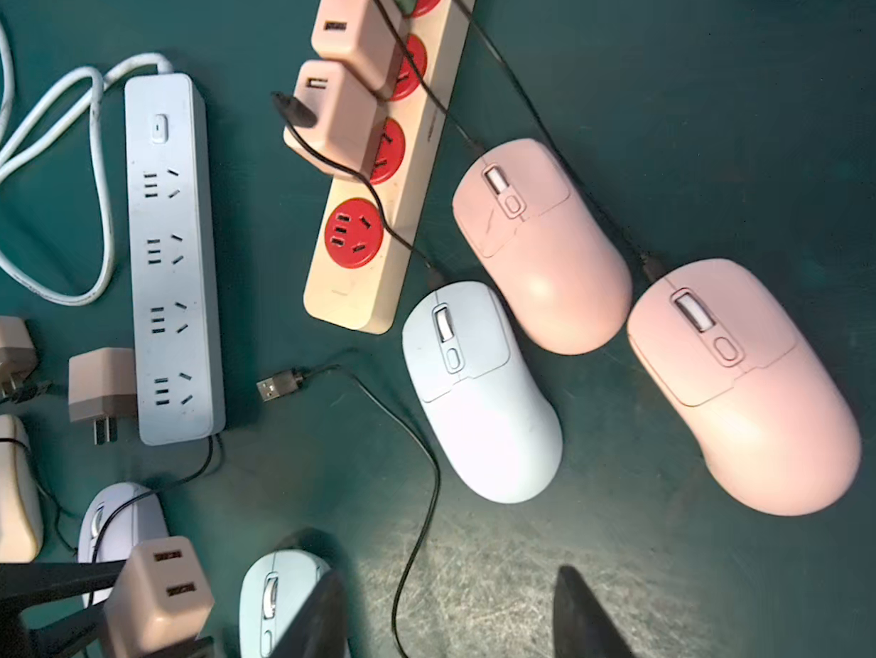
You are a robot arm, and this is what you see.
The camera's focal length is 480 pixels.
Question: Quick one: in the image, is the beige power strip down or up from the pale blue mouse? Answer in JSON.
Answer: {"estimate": "up"}

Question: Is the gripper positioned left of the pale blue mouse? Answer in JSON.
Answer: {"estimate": true}

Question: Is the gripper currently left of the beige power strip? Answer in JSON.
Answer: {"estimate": false}

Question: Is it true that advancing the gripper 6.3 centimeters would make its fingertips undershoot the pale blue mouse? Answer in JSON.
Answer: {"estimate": true}

